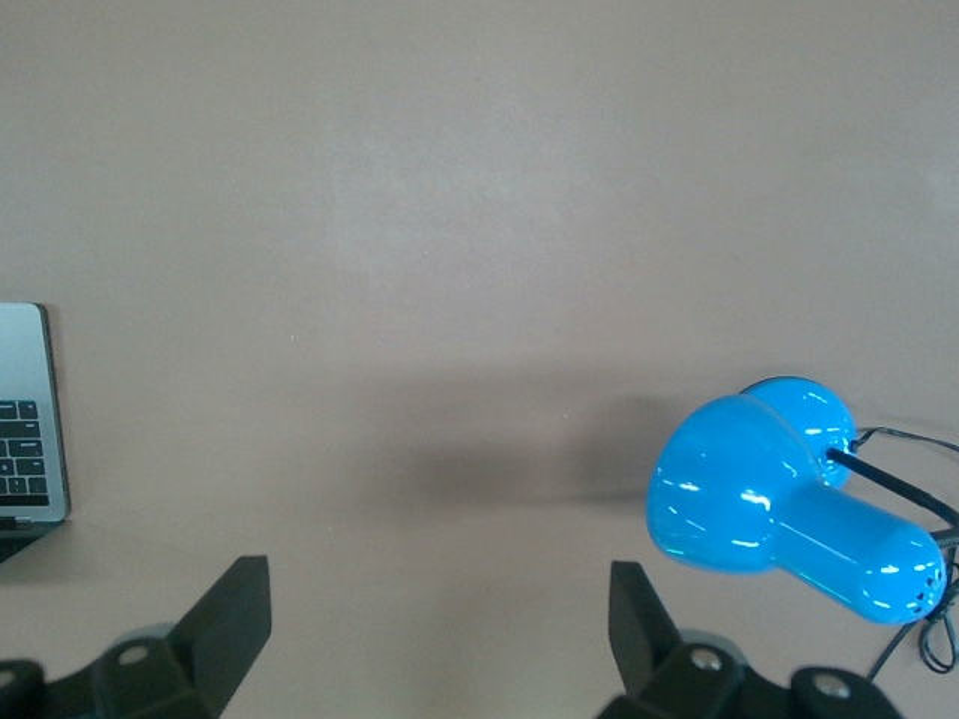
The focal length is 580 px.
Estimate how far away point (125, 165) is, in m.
0.52
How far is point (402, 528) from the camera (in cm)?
57.3
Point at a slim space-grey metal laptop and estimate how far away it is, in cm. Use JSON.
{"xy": [35, 498], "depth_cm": 55.1}
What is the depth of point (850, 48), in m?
0.51
